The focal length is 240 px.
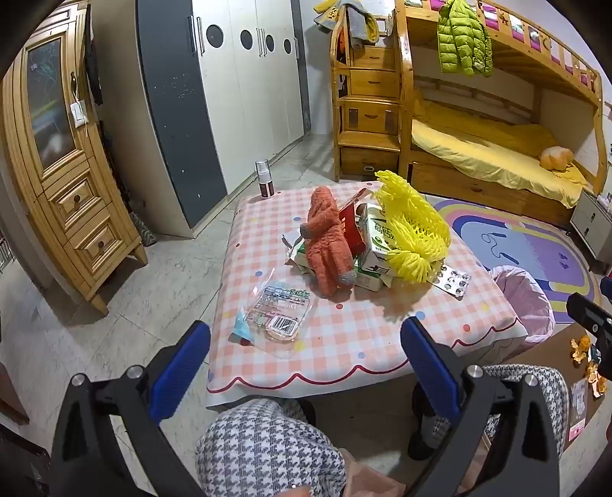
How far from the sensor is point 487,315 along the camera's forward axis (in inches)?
10.39

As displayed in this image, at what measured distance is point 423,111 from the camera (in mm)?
1659

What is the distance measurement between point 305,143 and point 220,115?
138.1cm

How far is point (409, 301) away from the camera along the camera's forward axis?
0.307 metres

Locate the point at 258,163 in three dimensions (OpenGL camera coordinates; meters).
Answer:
(-0.108, 0.221, -0.513)

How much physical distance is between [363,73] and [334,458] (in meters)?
2.244

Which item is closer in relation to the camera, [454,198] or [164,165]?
[164,165]

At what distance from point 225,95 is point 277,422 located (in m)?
1.550

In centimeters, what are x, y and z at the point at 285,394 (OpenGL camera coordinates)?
(-2.3, -15.9, -24.2)

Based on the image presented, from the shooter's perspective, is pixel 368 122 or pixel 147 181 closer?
pixel 147 181

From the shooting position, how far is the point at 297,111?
2.118 meters

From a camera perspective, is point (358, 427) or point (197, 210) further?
point (197, 210)

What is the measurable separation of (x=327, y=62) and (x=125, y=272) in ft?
9.253

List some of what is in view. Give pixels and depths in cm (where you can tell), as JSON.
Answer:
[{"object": "fuzzy orange glove", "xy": [327, 249], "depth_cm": 32.3}, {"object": "crinkled clear wrapper", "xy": [277, 312]}]

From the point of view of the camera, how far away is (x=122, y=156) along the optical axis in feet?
2.968

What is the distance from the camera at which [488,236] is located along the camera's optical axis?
101.1cm

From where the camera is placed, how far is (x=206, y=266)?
40.67 inches

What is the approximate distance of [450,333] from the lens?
0.258m
